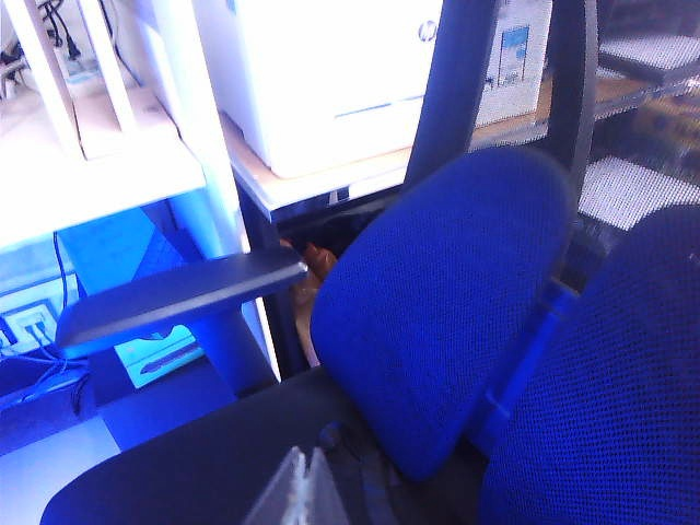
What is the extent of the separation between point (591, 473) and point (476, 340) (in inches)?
4.63

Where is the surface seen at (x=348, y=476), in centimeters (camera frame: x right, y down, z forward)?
(-0.8, 23.3, 54.0)

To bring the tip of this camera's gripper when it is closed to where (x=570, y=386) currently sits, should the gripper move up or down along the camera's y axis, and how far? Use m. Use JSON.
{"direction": "down", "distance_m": 0.044}

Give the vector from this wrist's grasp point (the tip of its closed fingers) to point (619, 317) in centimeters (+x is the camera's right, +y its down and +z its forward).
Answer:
(15.8, -0.5, 18.8)

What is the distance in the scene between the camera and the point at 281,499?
79mm

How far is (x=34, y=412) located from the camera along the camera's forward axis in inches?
48.61

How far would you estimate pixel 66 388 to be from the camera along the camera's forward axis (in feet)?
4.222

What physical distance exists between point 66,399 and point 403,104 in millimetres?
1144

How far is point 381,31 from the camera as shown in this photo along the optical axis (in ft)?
1.904

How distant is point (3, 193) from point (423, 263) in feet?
1.495

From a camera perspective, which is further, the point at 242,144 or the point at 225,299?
the point at 242,144

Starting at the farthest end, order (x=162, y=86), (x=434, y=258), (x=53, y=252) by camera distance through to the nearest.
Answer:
(x=53, y=252), (x=162, y=86), (x=434, y=258)

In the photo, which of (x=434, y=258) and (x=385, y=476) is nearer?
(x=434, y=258)

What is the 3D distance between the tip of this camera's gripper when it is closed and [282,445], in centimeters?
51.3

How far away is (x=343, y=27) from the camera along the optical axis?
557 millimetres

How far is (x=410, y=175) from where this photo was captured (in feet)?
1.724

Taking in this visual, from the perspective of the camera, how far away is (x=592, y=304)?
0.982 feet

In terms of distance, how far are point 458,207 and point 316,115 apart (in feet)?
0.905

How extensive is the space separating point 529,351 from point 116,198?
44.1 centimetres

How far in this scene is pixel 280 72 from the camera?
0.548 m

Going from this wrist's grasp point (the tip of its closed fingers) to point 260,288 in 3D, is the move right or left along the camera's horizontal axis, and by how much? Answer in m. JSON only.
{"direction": "left", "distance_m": 0.098}

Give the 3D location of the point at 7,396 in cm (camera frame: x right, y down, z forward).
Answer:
(-87.7, 34.1, 125.1)

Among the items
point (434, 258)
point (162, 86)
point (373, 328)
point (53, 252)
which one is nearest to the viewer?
point (434, 258)

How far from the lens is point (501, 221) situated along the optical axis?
360 millimetres

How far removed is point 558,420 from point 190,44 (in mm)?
446

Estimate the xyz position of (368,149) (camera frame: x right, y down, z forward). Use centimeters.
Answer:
(1.6, -14.7, 65.3)

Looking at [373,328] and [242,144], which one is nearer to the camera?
[373,328]
